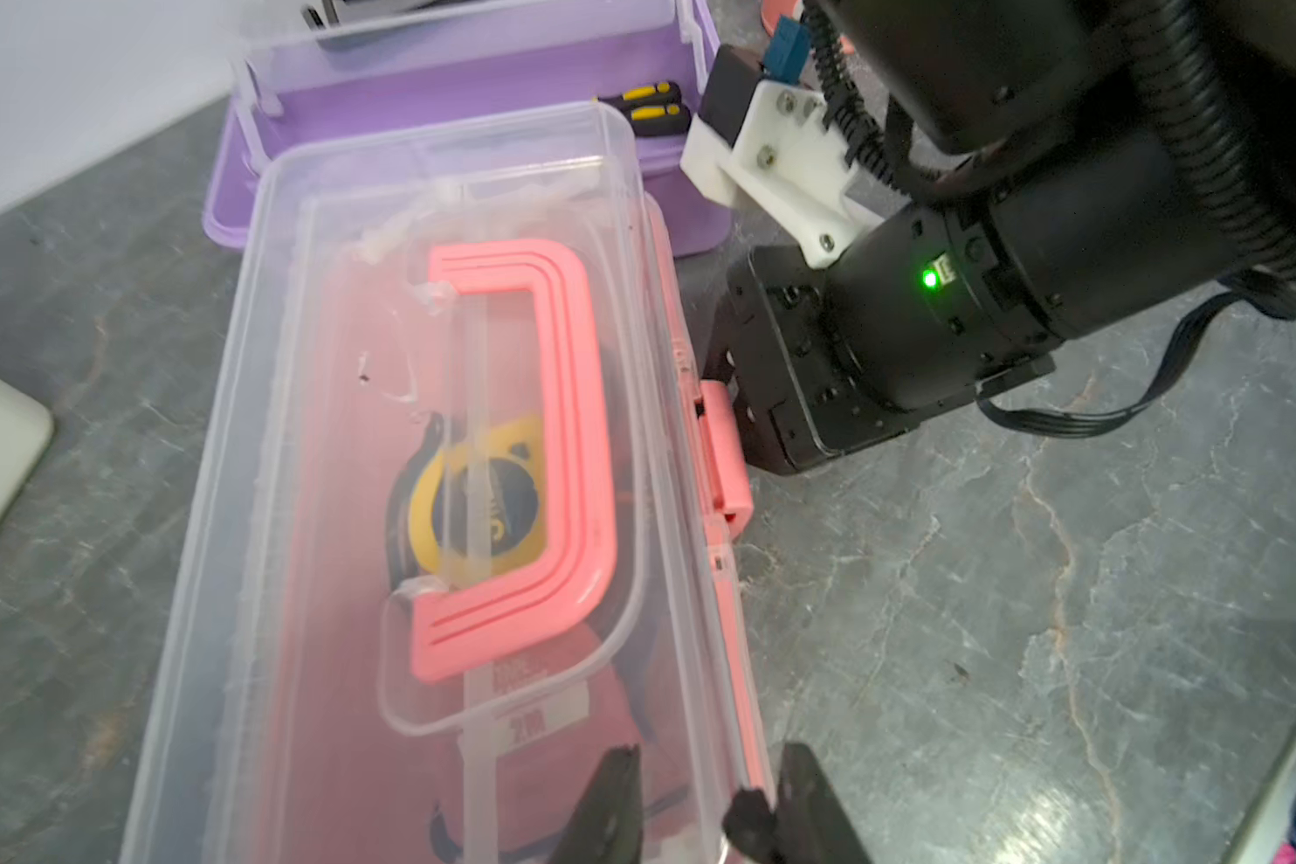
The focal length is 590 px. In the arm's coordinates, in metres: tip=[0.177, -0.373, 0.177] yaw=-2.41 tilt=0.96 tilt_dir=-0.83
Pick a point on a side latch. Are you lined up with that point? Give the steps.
Side latch: at (724, 459)
Going straight down, the gripper lands at: (695, 780)
Offset right in the picture ~ 0.010 m
Offset up in the picture ~ 0.085 m
Picture right, in the arm's axes = (cos(yaw), sin(yaw)) = (cos(-2.41), sin(-2.41)) = (-0.744, -0.668)
Picture up, in the arm's axes = (-sin(yaw), cos(yaw)) = (0.668, -0.744)
Move = offset right * picture right + offset up * picture up = 0.010 * (-0.744, -0.668) + 0.085 * (0.668, -0.744) = (0.049, -0.070) m
Target = tip + move = (0.177, -0.373) + (0.049, -0.070) = (0.226, -0.443) m
Length of the move = sqrt(0.049**2 + (-0.070)**2) = 0.085 m
Lined up (within 0.02 m)? 0.085 >= 0.02, so no
